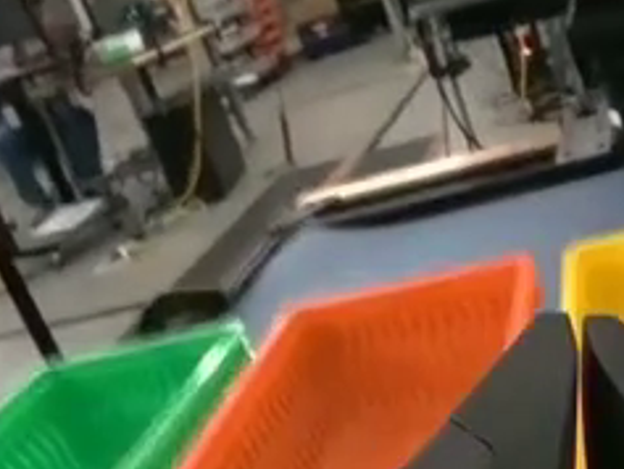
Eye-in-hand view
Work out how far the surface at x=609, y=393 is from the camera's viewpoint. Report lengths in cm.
8.1 centimetres

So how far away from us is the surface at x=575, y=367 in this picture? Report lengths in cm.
8.5 centimetres

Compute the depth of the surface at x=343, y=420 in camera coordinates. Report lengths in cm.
43.8 centimetres

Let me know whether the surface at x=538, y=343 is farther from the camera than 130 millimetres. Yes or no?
no

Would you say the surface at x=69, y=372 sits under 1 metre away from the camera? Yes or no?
yes

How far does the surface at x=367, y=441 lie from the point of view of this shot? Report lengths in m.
0.421 metres

